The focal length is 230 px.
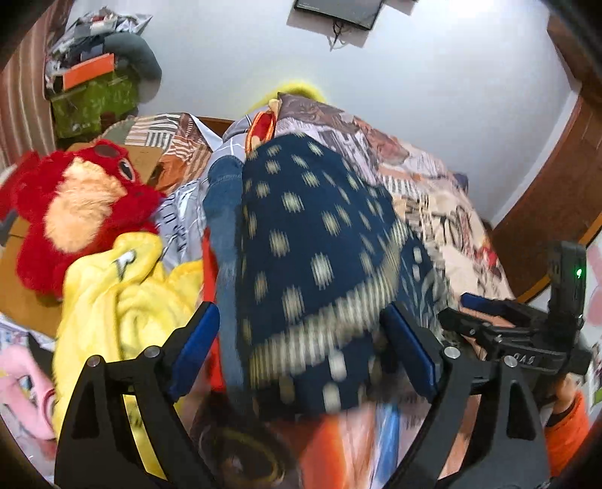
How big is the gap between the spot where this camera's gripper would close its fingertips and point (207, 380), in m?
0.153

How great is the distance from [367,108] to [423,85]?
0.367 meters

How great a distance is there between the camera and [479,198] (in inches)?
57.90

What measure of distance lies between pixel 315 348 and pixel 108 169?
35.9cm

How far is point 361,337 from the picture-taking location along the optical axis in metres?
0.096

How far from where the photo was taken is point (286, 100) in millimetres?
418

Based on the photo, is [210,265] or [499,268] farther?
[499,268]

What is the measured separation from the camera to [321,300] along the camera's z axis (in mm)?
103

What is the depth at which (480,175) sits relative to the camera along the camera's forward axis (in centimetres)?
130.7

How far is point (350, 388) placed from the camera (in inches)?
3.38

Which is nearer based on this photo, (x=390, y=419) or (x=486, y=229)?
(x=390, y=419)

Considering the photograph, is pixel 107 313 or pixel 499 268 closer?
pixel 107 313

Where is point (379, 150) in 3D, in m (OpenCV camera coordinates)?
(0.198, -0.236, 0.538)

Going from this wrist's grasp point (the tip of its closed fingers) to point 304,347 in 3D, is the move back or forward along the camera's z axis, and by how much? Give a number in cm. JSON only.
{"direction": "back", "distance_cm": 3.8}

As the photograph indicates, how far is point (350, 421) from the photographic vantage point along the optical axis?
0.668ft

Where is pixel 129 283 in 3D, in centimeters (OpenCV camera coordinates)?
(-18.0, 4.3, 19.2)

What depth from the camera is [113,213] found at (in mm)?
247

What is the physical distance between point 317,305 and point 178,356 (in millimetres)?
63

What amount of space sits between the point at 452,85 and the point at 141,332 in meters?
1.564

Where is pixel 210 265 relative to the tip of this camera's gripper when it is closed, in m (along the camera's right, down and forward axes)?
(-0.101, -0.009, 0.112)

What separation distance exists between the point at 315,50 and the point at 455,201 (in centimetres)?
95.5

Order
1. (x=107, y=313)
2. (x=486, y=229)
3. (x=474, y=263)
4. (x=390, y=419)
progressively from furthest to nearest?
(x=486, y=229)
(x=474, y=263)
(x=390, y=419)
(x=107, y=313)

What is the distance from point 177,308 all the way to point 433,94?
144.7 cm

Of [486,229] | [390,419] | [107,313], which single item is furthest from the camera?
[486,229]

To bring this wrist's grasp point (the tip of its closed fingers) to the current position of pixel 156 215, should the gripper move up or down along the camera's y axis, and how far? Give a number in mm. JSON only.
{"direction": "up", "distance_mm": 80}

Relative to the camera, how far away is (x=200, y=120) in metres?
0.622

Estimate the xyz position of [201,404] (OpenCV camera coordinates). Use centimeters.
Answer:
(-10.1, 16.4, 17.6)
